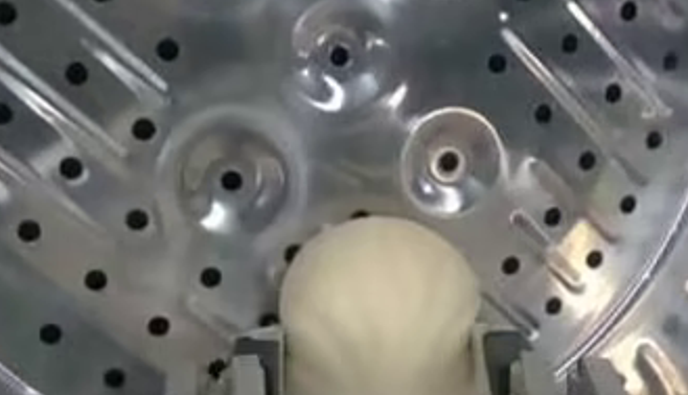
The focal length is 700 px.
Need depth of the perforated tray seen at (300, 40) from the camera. It's about 21.4cm away.
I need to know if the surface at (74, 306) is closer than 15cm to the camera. no
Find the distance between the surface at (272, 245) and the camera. Approximately 23.1cm.
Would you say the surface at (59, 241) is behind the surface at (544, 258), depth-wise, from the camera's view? no
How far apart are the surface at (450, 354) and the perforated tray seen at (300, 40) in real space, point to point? ~11.1cm
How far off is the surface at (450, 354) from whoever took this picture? 22.7cm from the camera.
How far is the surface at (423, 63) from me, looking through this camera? I'd estimate 22.5cm.
